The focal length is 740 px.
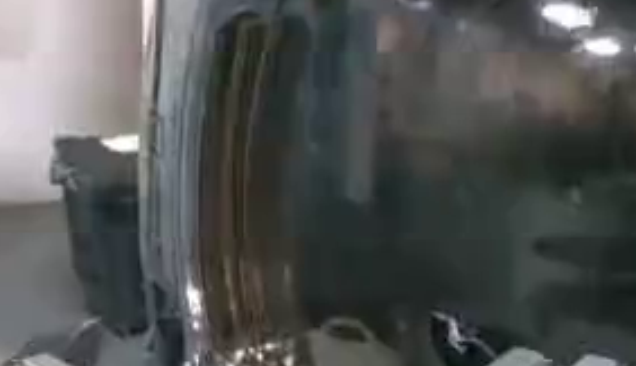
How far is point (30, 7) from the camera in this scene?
154.6cm

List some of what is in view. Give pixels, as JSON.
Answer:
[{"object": "door", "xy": [567, 68]}]

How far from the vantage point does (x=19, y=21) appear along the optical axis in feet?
5.02

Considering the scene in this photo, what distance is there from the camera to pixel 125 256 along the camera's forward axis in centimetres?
161.4

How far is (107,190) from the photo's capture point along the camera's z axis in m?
1.60
